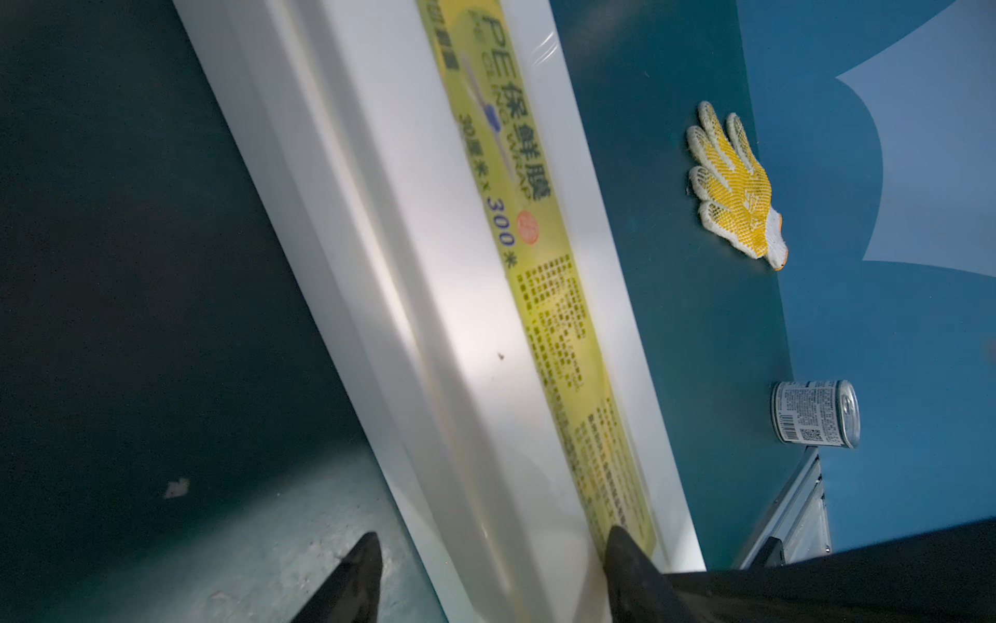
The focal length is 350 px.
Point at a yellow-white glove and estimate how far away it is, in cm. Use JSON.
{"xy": [731, 185], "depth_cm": 36.7}
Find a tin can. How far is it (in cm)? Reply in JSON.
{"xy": [814, 409], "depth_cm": 38.7}
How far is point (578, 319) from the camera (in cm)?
9.8
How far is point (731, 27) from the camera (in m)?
0.428
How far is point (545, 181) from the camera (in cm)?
9.6
